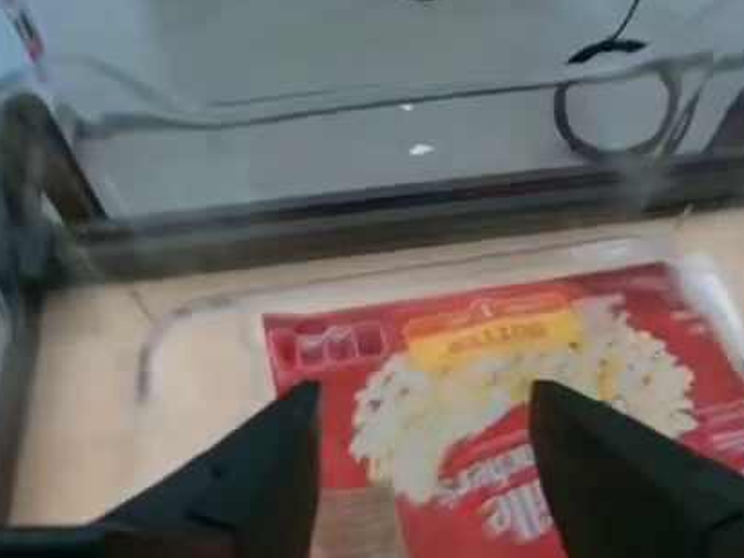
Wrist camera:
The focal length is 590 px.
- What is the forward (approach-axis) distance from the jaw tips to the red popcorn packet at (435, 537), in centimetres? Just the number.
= 4.3
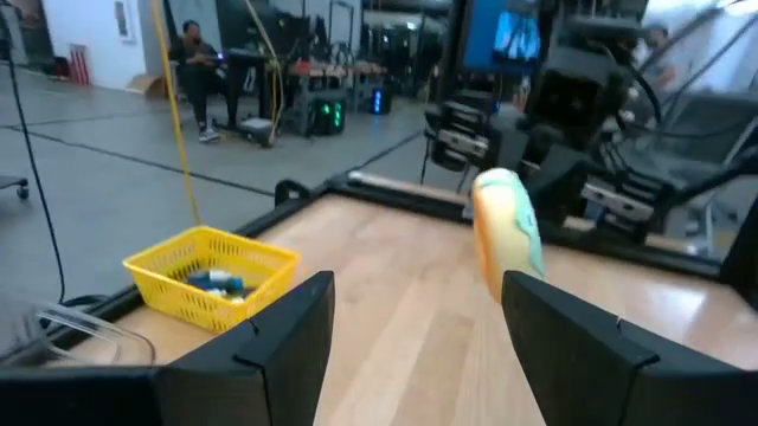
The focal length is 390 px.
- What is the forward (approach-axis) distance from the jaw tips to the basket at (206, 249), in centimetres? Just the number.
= 34.8
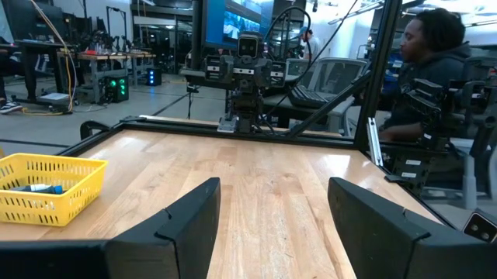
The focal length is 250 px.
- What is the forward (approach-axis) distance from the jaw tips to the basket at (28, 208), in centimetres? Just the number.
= 17.3
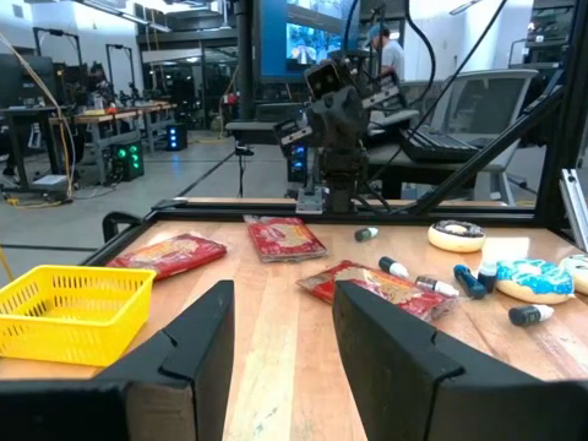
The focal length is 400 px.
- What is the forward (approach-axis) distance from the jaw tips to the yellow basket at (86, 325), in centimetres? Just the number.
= 20.2
